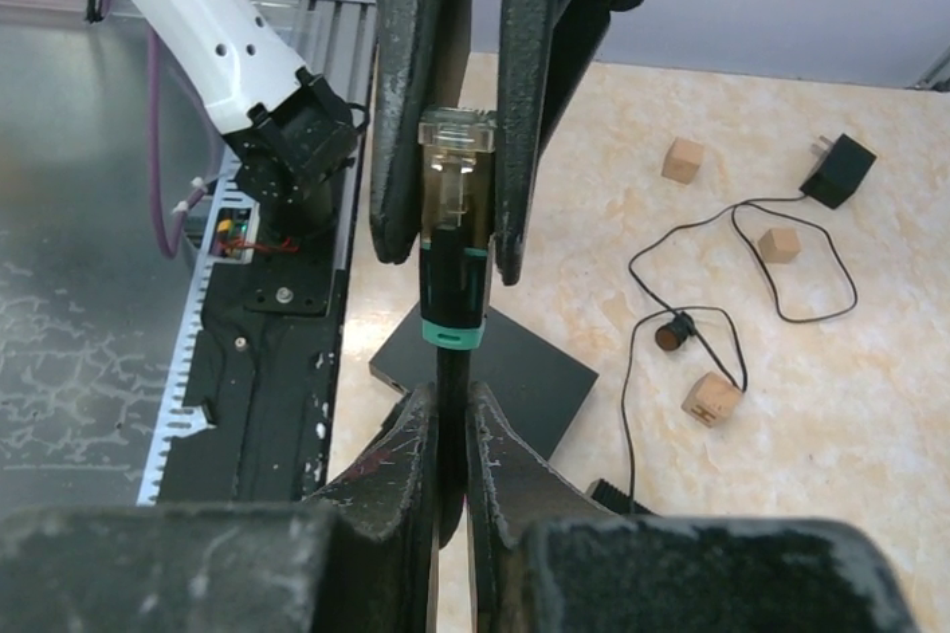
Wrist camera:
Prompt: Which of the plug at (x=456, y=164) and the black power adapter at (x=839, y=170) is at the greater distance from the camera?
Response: black power adapter

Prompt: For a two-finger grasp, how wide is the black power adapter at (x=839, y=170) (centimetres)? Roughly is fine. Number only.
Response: 5

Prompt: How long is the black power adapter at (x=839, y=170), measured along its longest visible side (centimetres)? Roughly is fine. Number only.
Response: 8

